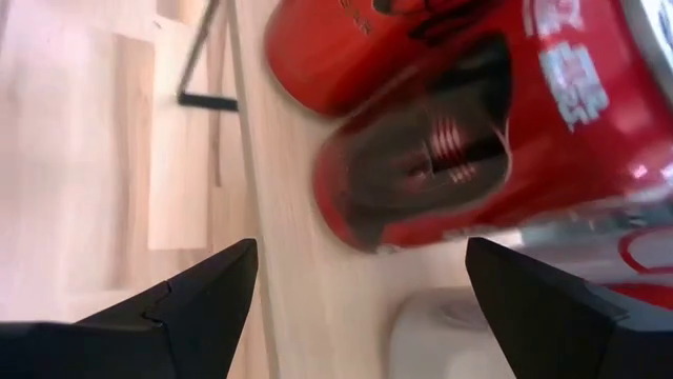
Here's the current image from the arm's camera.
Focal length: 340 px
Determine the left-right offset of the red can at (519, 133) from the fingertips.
1.4 inches to the right
